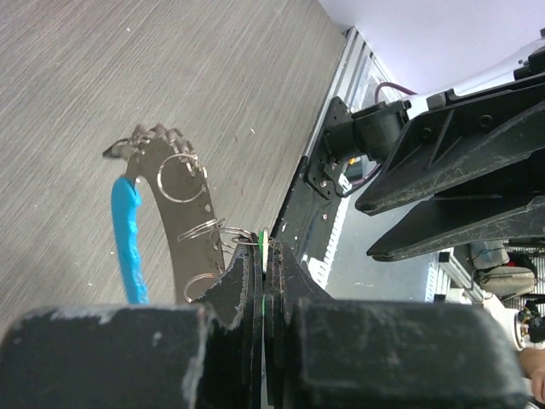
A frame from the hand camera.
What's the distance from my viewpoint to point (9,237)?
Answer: 27.7 centimeters or so.
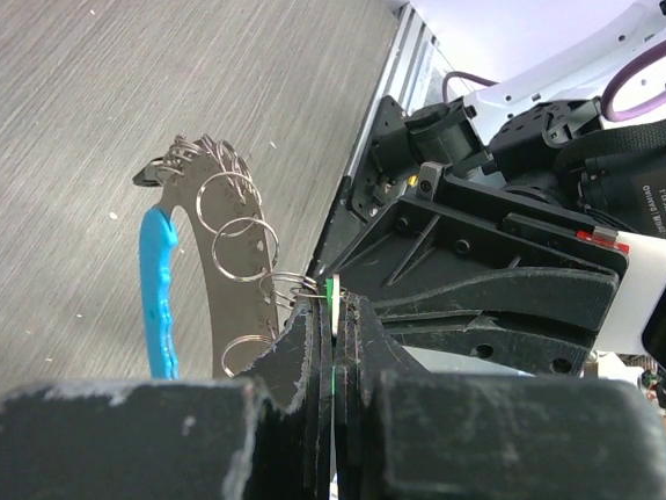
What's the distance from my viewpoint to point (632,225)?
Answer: 22.3 centimeters or so.
